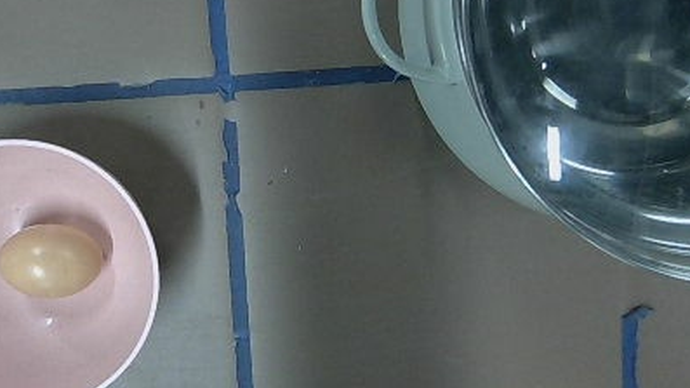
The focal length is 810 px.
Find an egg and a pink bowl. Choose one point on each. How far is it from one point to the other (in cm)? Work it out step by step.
Egg: at (49, 260), depth ≈ 45.2 cm
Pink bowl: at (6, 350), depth ≈ 47.0 cm
Offset across the image ≈ 6.2 cm
Depth offset = 47.0 - 45.2 = 1.8 cm
Straight-line distance = sqrt(offset across the image^2 + depth offset^2) = sqrt(6.2^2 + 1.8^2) = 6.5 cm
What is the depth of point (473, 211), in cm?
48.5
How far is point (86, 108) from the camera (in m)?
0.481
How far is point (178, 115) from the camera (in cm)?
48.1
